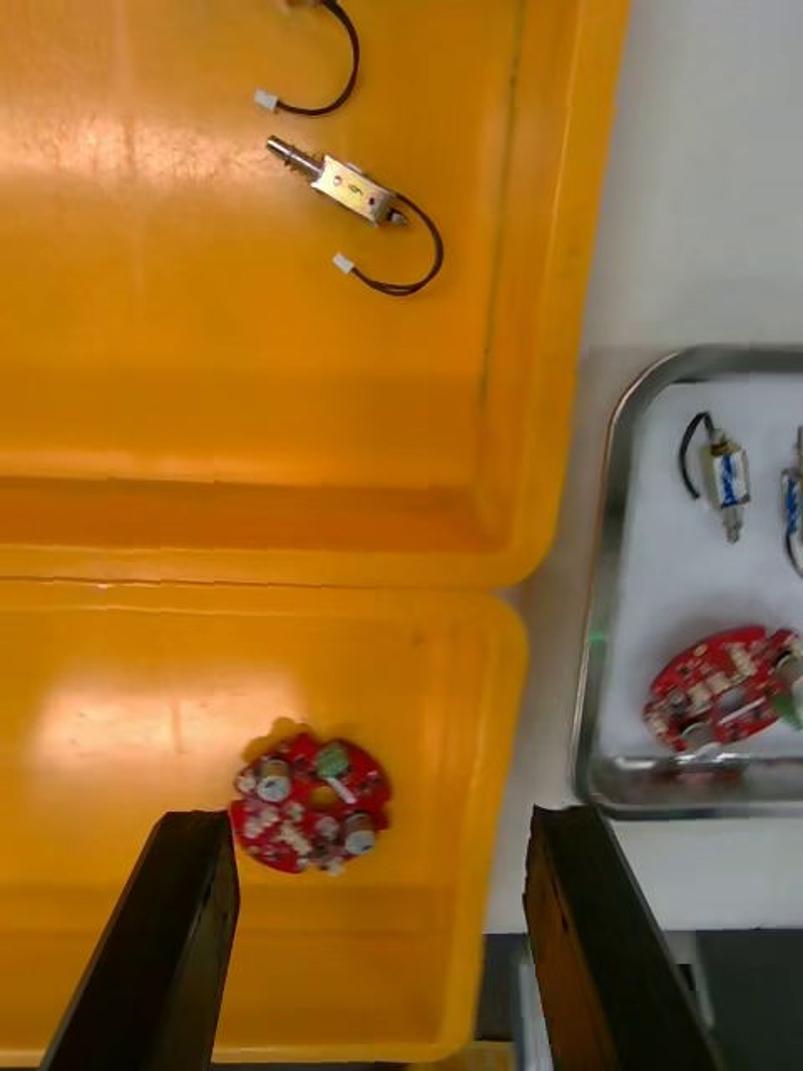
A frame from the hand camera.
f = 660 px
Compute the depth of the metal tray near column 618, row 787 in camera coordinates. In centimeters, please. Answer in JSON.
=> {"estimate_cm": 36.9}
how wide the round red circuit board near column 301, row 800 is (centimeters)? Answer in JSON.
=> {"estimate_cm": 9.2}
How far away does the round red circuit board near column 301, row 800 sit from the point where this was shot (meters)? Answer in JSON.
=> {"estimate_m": 0.372}
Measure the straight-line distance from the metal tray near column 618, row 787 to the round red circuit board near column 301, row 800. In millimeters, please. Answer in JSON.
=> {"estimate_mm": 179}
